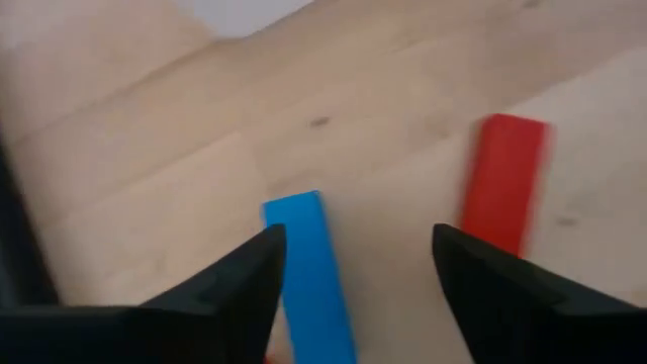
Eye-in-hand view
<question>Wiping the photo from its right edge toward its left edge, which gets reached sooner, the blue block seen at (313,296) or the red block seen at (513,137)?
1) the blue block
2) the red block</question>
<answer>2</answer>
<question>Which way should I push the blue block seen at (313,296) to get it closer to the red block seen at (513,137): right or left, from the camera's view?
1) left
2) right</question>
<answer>2</answer>
